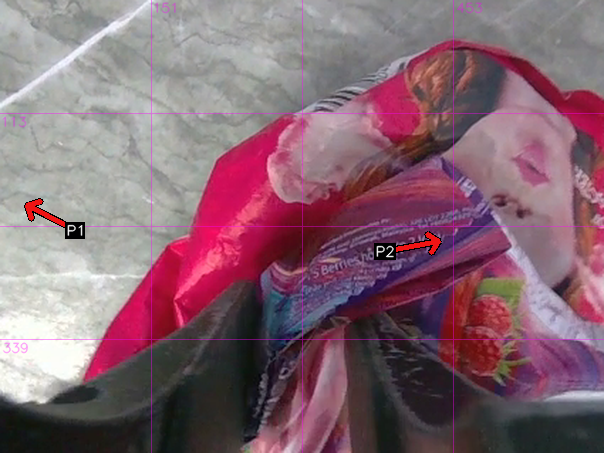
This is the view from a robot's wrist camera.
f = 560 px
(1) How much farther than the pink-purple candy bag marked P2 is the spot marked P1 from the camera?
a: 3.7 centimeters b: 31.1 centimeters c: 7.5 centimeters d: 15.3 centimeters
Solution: c
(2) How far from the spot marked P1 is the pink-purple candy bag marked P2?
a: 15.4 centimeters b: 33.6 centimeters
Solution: a
